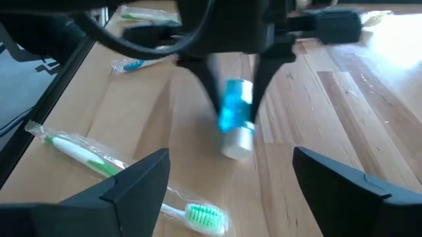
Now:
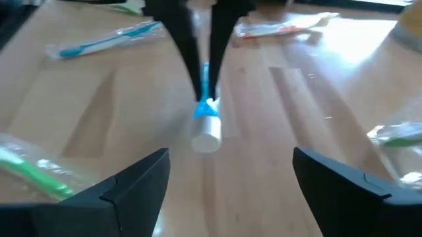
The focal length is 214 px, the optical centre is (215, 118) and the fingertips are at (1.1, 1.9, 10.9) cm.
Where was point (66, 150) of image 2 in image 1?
[137, 152]
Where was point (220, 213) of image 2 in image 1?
[279, 215]
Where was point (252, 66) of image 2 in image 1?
[299, 71]
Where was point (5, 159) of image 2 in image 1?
[92, 160]
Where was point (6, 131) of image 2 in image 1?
[88, 136]
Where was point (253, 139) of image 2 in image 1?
[307, 144]
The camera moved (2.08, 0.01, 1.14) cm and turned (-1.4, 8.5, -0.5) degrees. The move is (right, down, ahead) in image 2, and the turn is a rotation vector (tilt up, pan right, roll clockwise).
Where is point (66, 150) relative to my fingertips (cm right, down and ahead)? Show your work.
Match in image 1: (137, 152)
Lens distortion: small
Without the rotation = (137, 152) rotated by (1.4, -8.5, 0.5) degrees = (99, 148)
Disparity in x = 99 - 66 = 33 px
Pixels from centre = 99 - 215 = -116 px
Depth = (focal length * move right - pixels from centre * move ahead) / disparity = (214 * 2.08 - (-116) * 1.14) / 33 = (445.12 - (-132.24)) / 33 = 577.36 / 33 = 17.5 cm
Right of the camera = (x - centre x) * depth / focal length = (66 - 215) * 17.5 / 214 = -12.2 cm
Down from the camera = (y - centre y) * depth / focal length = (150 - 118) * 17.5 / 214 = 2.6 cm
From the fingertips = (right, down, depth) - fingertips = (-12.2, 2.6, 17.5) - (1.1, 1.9, 10.9) = (-13.3, 0.7, 6.6) cm
Is that point where the fingertips would close? no
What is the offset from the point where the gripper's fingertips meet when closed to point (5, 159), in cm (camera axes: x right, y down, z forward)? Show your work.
Match in image 1: (92, 160)
Lens distortion: small
Without the rotation = (92, 160) rotated by (1.4, -8.5, 0.5) degrees = (46, 157)
Disparity in x = 46 - 5 = 41 px
Pixels from centre = 46 - 215 = -169 px
Depth = (focal length * move right - pixels from centre * move ahead) / disparity = (214 * 2.08 - (-169) * 1.14) / 41 = (445.12 - (-192.66)) / 41 = 637.78 / 41 = 15.6 cm
Right of the camera: about -15.5 cm
Down from the camera: about 3.1 cm
From the fingertips = (right, down, depth) - fingertips = (-15.5, 3.1, 15.6) - (1.1, 1.9, 10.9) = (-16.6, 1.2, 4.7) cm
Is that point where the fingertips would close? no
